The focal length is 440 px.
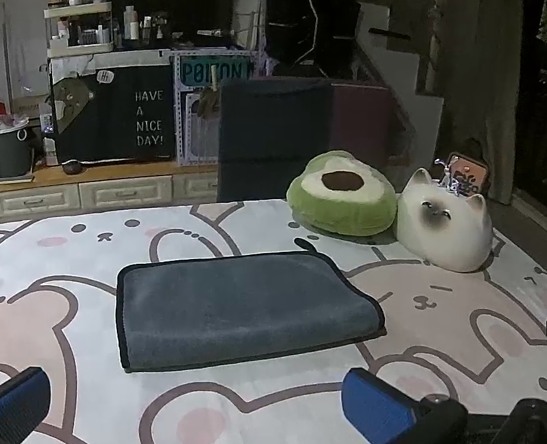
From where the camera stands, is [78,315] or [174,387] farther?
[78,315]

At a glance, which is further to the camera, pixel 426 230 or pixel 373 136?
pixel 373 136

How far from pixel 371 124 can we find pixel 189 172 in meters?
0.96

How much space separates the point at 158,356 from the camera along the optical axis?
0.41m

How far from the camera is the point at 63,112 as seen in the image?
6.504 feet

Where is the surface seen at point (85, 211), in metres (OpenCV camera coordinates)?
(-0.968, -0.068, 2.152)

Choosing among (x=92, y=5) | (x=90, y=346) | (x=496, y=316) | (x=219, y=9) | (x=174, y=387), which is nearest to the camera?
(x=174, y=387)

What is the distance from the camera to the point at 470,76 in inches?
114.20

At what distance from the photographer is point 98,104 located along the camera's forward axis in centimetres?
202.2

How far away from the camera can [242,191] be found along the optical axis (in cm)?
145.3

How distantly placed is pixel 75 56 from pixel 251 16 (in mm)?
890

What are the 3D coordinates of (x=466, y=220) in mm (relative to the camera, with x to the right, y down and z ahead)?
(291, -8, 621)

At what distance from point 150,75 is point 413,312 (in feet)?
6.10

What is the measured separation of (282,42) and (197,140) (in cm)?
66.1

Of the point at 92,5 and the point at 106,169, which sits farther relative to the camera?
the point at 106,169

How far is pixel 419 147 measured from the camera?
2.62 meters

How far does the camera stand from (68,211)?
212.1 centimetres

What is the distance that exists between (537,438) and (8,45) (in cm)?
264.1

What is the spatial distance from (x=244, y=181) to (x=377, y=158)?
1091mm

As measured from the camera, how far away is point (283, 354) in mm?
463

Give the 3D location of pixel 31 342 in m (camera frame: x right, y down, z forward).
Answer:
(-0.267, 0.132, 0.426)

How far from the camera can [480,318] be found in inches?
21.68

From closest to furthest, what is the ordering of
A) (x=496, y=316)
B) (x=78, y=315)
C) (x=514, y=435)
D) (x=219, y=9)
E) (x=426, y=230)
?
(x=514, y=435)
(x=78, y=315)
(x=496, y=316)
(x=426, y=230)
(x=219, y=9)
